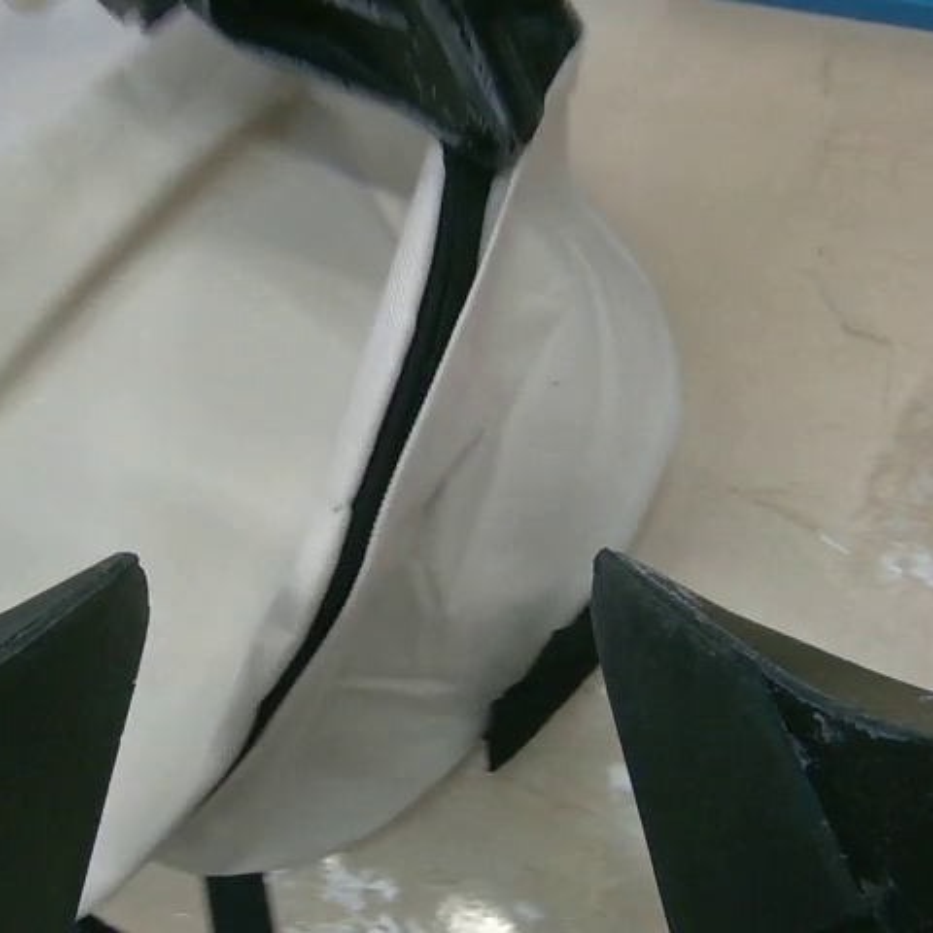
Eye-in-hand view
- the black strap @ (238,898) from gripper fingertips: 19.7 cm
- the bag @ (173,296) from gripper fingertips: 13.7 cm
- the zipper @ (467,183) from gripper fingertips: 9.4 cm
